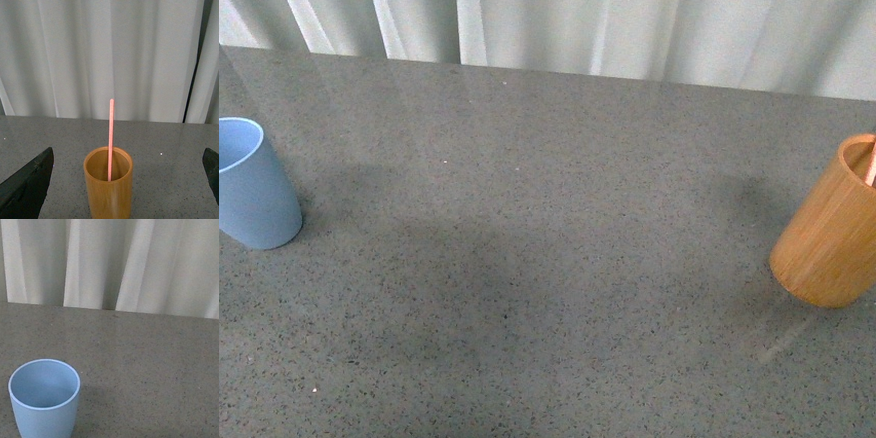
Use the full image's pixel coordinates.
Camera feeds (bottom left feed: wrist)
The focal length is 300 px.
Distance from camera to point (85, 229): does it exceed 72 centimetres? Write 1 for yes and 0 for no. 0
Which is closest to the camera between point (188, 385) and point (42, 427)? point (42, 427)
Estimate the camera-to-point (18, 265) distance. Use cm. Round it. 63 centimetres
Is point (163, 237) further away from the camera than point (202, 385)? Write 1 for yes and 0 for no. 1
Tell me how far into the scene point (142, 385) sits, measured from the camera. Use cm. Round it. 49 centimetres
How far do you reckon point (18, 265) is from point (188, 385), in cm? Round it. 41 centimetres
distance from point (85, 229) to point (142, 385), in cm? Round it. 30 centimetres
